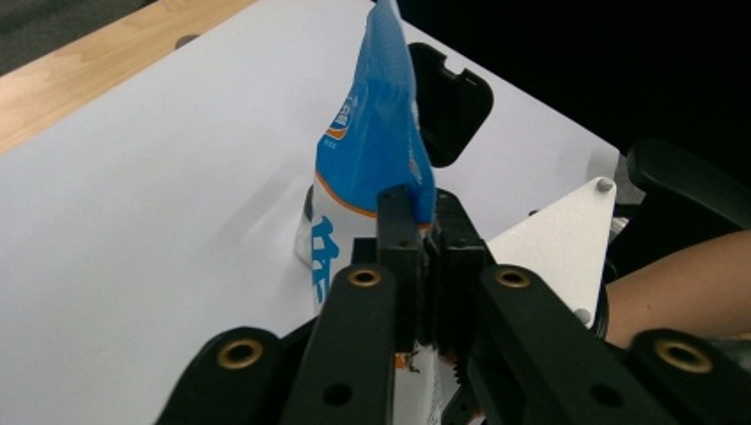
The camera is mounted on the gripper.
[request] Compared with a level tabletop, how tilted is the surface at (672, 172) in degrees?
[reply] 5
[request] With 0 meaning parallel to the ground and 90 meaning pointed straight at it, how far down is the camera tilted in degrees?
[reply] 54
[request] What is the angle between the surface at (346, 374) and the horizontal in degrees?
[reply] 40
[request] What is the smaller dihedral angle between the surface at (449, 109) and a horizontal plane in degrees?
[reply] 78
